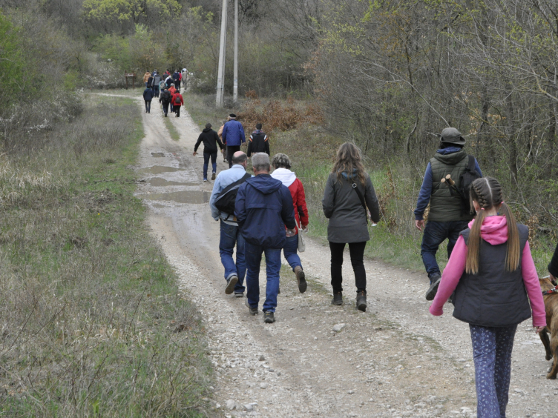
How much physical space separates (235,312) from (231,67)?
208 feet

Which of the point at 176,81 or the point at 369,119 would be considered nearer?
the point at 369,119

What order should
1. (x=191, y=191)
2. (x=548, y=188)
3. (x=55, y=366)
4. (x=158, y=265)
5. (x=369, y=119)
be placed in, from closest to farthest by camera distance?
(x=55, y=366) < (x=158, y=265) < (x=548, y=188) < (x=191, y=191) < (x=369, y=119)

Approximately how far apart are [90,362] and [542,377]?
3.63 m

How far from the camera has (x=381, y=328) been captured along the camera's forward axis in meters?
11.5

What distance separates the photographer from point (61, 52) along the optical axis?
62016 millimetres

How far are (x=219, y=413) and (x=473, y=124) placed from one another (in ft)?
58.0

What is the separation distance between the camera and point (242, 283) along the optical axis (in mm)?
14511

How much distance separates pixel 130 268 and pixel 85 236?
12.1ft

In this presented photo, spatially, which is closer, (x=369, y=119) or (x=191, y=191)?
(x=191, y=191)

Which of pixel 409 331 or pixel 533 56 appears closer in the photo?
pixel 409 331

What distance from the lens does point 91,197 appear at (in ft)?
89.6

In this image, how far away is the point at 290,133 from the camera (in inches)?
1983

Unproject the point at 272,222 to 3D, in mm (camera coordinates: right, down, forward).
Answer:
(-69, 150, 11766)

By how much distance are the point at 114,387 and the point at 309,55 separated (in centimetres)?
5801

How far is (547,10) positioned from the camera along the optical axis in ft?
60.3

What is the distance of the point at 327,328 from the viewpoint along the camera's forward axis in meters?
11.8

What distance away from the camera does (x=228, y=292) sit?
13.7m

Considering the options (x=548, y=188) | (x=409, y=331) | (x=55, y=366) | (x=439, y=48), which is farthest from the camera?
(x=439, y=48)

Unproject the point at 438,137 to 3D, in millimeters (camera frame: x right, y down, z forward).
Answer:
(4078, -1826, 27522)

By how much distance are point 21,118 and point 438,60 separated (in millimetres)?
22030

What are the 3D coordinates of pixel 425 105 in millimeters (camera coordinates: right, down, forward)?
(3778, -2668, 27821)

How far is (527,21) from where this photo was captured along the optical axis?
19.2m
